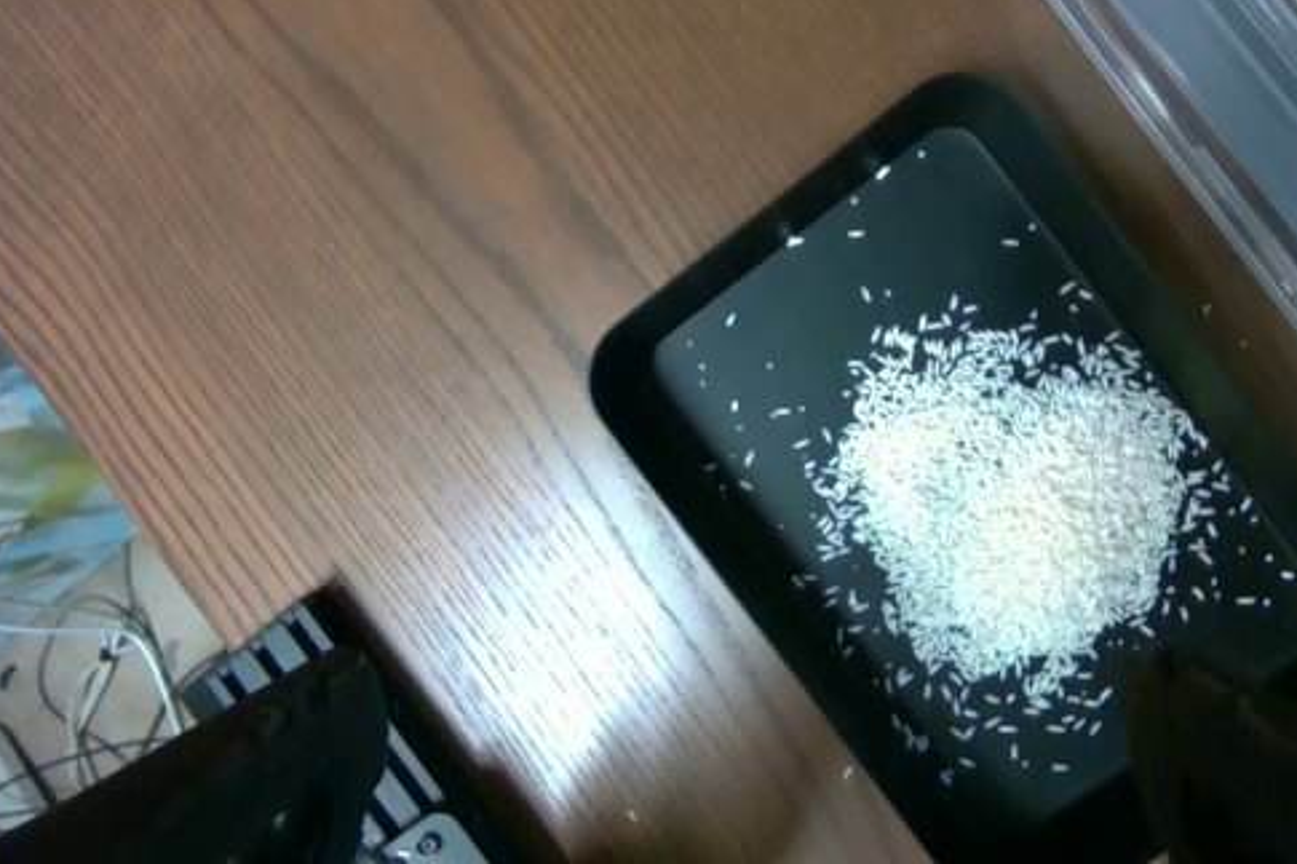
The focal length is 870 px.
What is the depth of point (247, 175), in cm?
38.0
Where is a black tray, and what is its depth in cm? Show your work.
Pixel: (691, 357)
Opposite edges: (792, 673), (1210, 358)
Size in pixels = sqrt((1210 - 792)**2 + (673 - 358)**2) = 523 px
Actual size ~ 20.5 cm
Distance from the camera = focal length * actual size / size in pixels = 870 * 20.5 / 523 = 34.1 cm
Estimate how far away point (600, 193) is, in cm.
36.0
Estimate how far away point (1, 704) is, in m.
1.225
